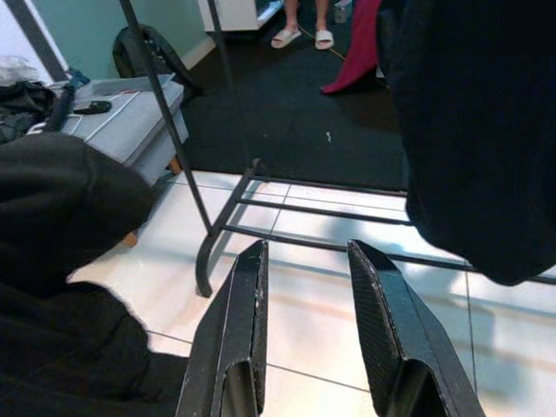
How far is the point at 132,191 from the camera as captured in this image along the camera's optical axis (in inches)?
8.84

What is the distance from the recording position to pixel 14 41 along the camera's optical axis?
3.565 ft

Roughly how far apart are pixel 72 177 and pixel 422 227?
0.583 meters

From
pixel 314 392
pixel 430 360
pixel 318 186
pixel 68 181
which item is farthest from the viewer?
pixel 318 186

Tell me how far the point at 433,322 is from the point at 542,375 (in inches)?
32.75

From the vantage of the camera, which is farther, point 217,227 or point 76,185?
point 217,227

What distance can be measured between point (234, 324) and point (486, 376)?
810 mm

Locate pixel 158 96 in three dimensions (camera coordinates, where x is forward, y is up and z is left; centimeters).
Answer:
(64.2, 19.7, 22.0)

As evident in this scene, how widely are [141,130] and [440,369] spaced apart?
3.175ft

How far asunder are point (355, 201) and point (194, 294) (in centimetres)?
53.9

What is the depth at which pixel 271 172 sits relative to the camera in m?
1.218

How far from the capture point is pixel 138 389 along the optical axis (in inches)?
10.14

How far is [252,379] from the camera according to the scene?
68 millimetres

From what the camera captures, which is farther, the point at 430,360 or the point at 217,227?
the point at 217,227

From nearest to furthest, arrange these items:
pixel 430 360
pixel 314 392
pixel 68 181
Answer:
pixel 430 360 → pixel 68 181 → pixel 314 392

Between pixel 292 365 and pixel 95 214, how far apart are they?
666 millimetres

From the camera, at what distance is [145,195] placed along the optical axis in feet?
0.776

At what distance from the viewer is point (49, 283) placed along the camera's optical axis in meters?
0.214

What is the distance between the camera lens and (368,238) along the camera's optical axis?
0.969 metres

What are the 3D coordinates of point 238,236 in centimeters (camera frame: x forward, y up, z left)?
(103.9, -9.7, 11.8)

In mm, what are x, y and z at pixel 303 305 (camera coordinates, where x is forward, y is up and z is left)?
(853, -248, -62)

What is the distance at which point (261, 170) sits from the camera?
1.116 m
